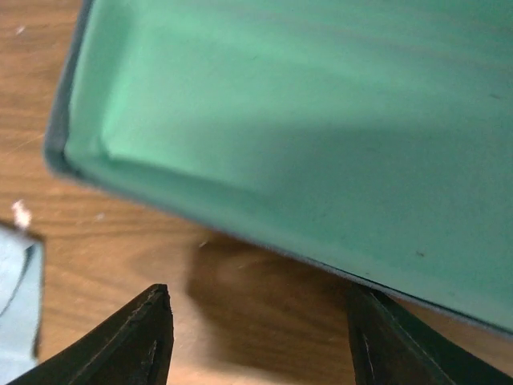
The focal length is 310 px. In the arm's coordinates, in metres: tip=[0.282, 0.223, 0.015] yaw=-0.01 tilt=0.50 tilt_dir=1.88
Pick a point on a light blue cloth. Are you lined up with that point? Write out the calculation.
Light blue cloth: pixel (20, 250)
Where the gripper would land: (262, 295)
Error right in the image ≈ -0.090 m
Error up in the image ≈ 0.013 m
Image right, in the arm's axes = (cos(yaw), sin(yaw)) = (cos(-0.01), sin(-0.01)) = (1.000, -0.010)
Image up, in the arm's axes = (-sin(yaw), cos(yaw)) = (0.010, 1.000)
Move = error right · image right + error up · image up = -0.090 · (1.000, -0.010) + 0.013 · (0.010, 1.000) = (-0.090, 0.014) m
Target = tip + move = (0.282, 0.223) + (-0.090, 0.014) = (0.192, 0.237) m
Length of the move = √((-0.090)² + 0.014²) = 0.091 m
Lined up (within 0.02 m)? 0.091 ≥ 0.02, so no
